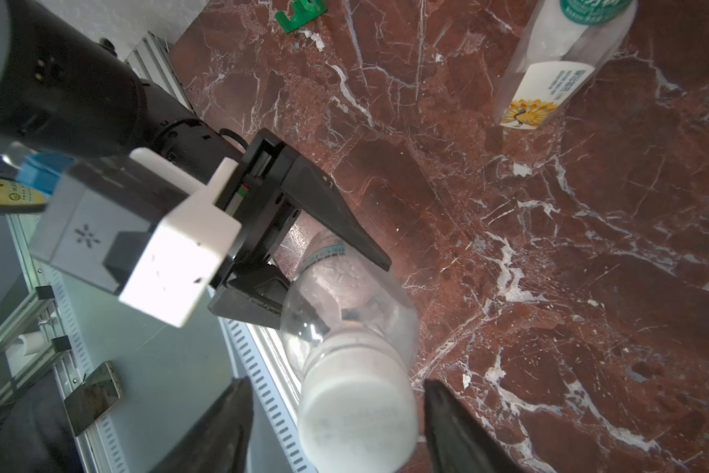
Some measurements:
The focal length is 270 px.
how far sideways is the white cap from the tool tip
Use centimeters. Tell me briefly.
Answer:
It comes to 0.6 cm to the right.
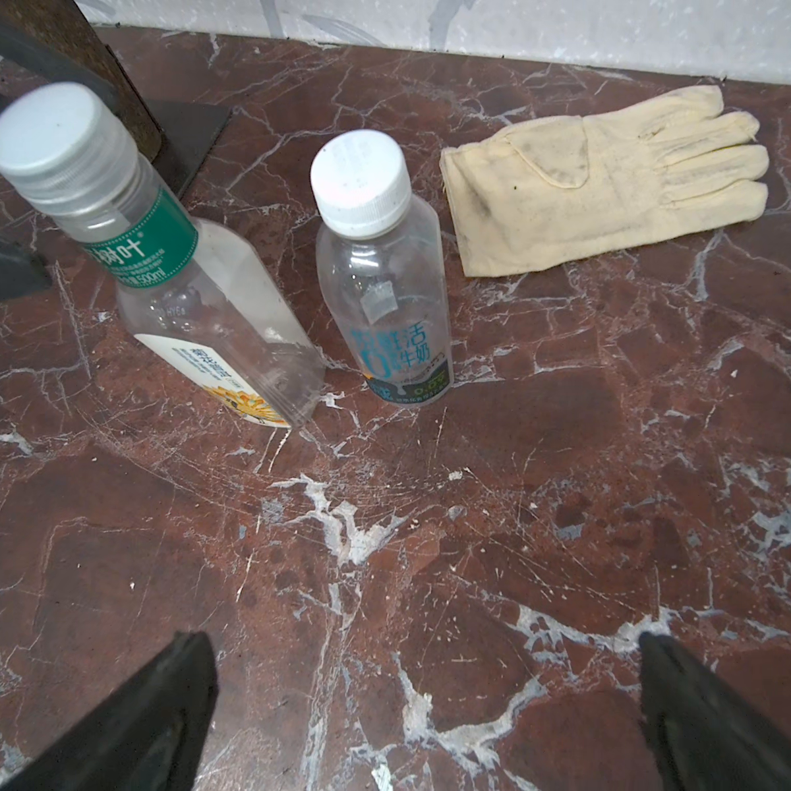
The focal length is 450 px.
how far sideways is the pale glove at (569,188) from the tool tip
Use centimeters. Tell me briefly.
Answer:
It comes to 11.9 cm to the right.
